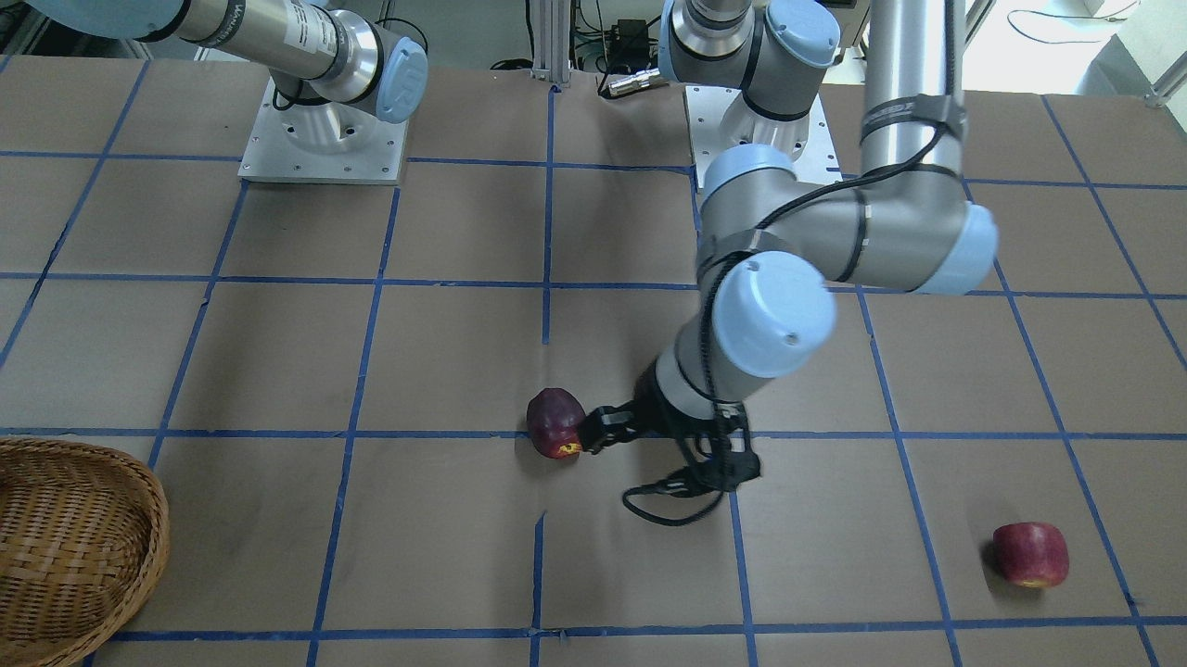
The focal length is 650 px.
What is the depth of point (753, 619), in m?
0.751
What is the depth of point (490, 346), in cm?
91.3
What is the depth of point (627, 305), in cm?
95.6
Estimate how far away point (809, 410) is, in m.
0.888
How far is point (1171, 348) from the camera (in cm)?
96.2
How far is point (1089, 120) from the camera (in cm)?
121.9
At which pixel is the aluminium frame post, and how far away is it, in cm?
(551, 18), 108.6 cm
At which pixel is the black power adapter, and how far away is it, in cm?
(629, 44), 223.2 cm
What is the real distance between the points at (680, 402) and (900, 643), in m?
0.466
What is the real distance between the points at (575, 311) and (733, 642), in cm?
47.9
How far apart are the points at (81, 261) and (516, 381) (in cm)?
67.2
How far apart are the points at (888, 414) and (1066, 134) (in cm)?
73.6
